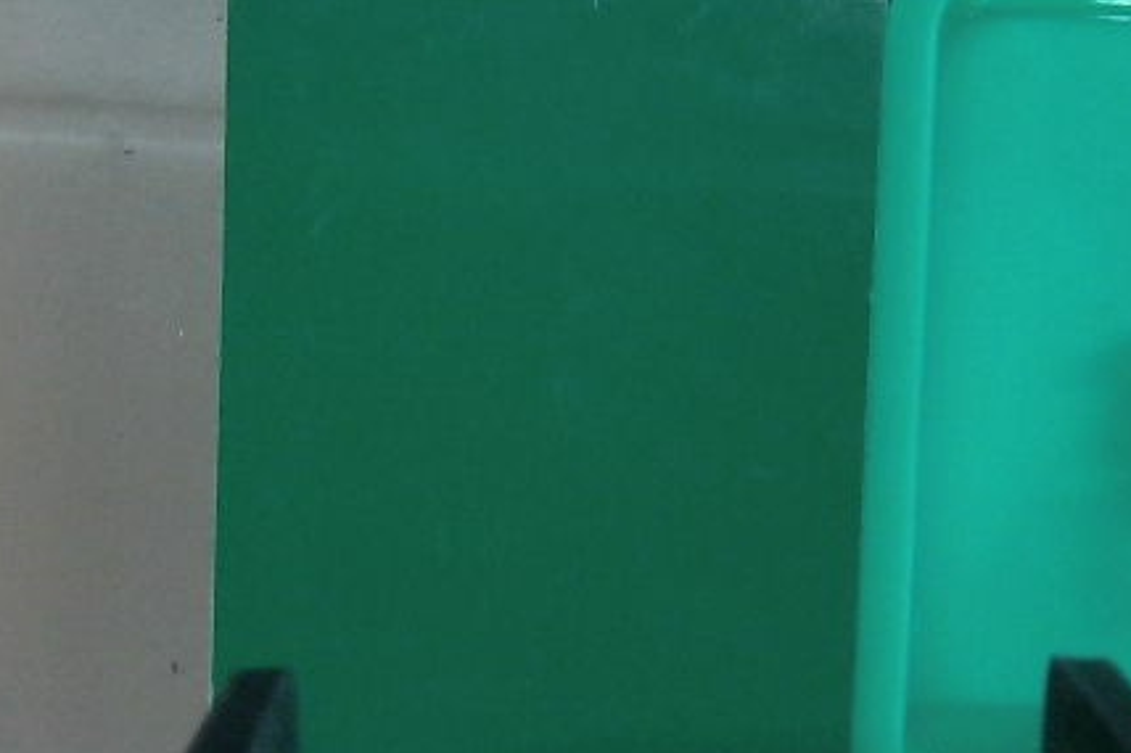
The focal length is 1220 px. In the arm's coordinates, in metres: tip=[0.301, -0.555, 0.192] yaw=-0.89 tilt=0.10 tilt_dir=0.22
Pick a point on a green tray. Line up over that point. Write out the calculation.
Green tray: at (1045, 408)
Spot straight below the gripper: (606, 507)
Error right in the image ≈ 0.131 m
Error up in the image ≈ 0.010 m
Image right, in the arm's axes = (cos(yaw), sin(yaw)) = (cos(-0.89), sin(-0.89)) = (0.629, -0.777)
Image up, in the arm's axes = (-sin(yaw), cos(yaw)) = (0.777, 0.629)
Move = error right × image right + error up × image up = 0.131 × (0.629, -0.777) + 0.010 × (0.777, 0.629) = (0.090, -0.095) m
Goal = tip + move = (0.301, -0.555) + (0.090, -0.095) = (0.391, -0.650) m
Distance to move = √(0.090² + (-0.095)²) = 0.131 m
Already lined up (within 0.02 m)? 0.131 ≥ 0.02, so no
